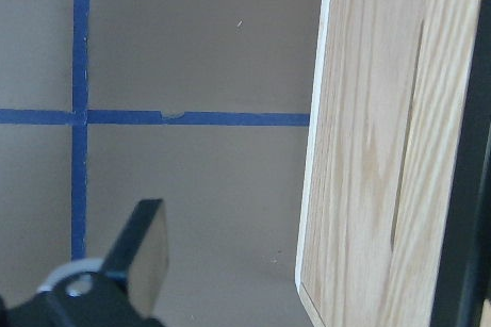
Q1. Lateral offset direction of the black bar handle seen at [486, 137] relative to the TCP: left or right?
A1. That's right.

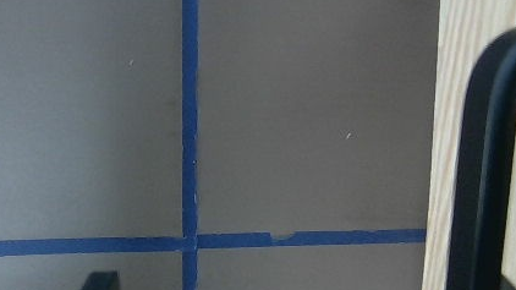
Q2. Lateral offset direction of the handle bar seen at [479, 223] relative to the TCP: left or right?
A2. That's right.

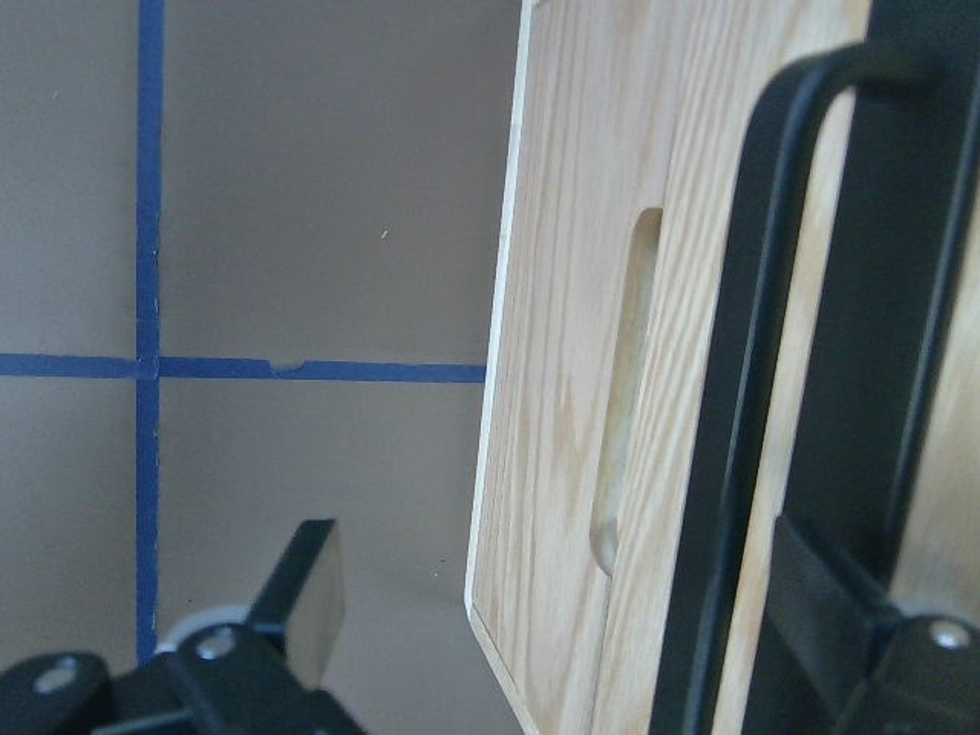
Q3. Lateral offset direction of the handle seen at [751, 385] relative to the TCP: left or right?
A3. That's right.

